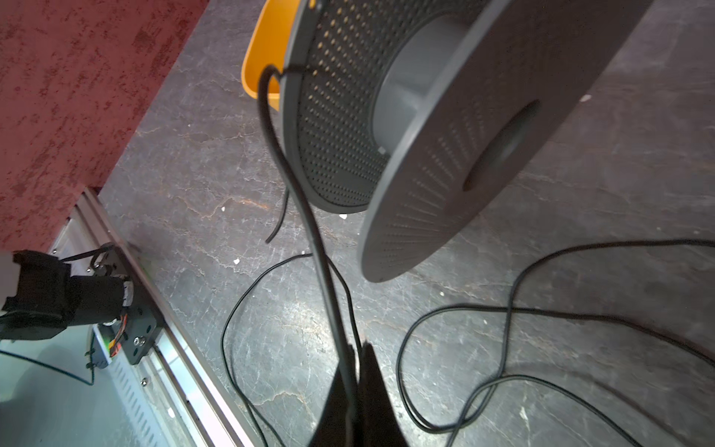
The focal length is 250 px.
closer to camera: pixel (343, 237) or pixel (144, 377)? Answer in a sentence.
That would be pixel (343, 237).
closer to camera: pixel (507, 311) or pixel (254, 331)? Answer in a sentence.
That would be pixel (507, 311).
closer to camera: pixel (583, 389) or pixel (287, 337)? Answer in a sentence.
That would be pixel (583, 389).
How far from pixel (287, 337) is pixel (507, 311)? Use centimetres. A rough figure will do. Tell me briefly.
About 22 cm apart.
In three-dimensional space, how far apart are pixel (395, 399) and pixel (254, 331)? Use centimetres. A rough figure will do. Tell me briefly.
Approximately 17 cm.
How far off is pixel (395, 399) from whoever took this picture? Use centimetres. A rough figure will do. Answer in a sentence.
It's roughly 22 cm from the lens.
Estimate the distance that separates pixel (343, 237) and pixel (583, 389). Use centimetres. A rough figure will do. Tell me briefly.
Roughly 22 cm in a straight line.
